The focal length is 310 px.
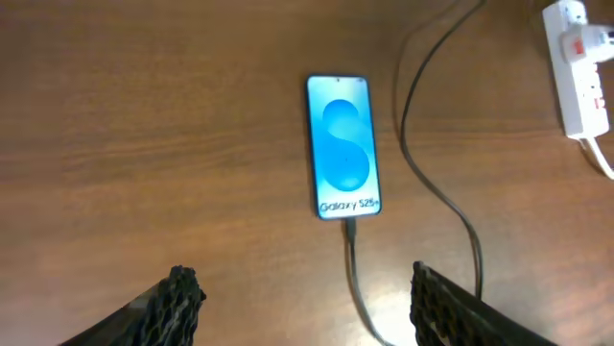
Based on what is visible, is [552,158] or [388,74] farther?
[552,158]

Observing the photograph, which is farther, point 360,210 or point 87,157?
point 360,210

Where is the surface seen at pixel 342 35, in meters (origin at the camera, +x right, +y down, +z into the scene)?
(0.042, -0.164, 0.368)

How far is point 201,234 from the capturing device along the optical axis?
297 mm

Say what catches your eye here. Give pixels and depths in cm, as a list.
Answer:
- phone (344, 147): 33.9 cm
- white socket (576, 60): 42.9 cm

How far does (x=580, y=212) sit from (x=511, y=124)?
17.2 centimetres

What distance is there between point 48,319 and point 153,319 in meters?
0.27

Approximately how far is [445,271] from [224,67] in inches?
13.45

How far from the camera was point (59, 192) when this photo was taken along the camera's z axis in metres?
0.27

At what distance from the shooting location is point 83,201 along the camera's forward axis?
271 millimetres

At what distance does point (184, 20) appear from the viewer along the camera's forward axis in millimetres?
315

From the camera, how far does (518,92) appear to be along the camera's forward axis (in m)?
0.44

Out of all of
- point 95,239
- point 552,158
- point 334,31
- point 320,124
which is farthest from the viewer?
point 552,158

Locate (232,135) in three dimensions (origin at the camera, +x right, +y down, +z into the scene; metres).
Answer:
(-0.076, -0.039, 0.316)

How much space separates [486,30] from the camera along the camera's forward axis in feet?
1.44

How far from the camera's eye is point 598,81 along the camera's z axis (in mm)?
458

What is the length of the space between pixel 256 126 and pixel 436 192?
0.751 ft

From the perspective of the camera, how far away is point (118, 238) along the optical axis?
0.28 metres
